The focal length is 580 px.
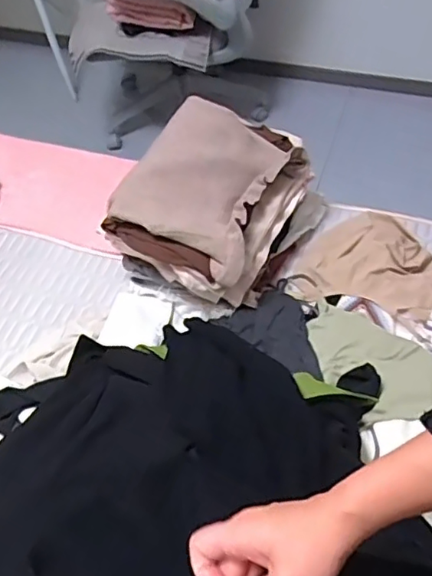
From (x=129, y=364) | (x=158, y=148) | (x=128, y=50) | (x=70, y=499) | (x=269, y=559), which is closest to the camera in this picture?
(x=269, y=559)

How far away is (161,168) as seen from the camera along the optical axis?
0.986 meters

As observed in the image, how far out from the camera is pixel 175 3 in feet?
5.067

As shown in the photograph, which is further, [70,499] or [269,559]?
[70,499]

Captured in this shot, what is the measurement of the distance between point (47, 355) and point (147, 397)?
0.313 metres

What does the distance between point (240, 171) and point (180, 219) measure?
157mm

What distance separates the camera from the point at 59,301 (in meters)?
1.152

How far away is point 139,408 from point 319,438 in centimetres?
24.2

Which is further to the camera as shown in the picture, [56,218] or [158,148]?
[56,218]

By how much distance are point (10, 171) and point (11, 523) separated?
837 millimetres

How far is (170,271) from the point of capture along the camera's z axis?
989 mm

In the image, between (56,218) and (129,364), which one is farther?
(56,218)

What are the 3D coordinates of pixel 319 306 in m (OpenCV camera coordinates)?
(0.187, 0.032, 1.036)

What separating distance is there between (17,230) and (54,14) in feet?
4.412

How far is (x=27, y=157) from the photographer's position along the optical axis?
1.334 meters

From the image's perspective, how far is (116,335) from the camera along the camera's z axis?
103.2cm

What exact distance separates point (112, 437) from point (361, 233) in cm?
66.4

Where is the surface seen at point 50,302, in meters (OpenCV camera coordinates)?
(-0.330, 0.029, 1.149)

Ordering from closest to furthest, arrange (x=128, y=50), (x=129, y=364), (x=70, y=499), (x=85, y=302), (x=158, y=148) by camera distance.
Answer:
1. (x=70, y=499)
2. (x=129, y=364)
3. (x=158, y=148)
4. (x=85, y=302)
5. (x=128, y=50)

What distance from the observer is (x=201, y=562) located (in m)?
0.431

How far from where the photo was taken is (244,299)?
107.5cm

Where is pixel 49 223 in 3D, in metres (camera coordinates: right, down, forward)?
(-0.358, -0.140, 1.237)

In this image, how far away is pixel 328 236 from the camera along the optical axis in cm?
116.7
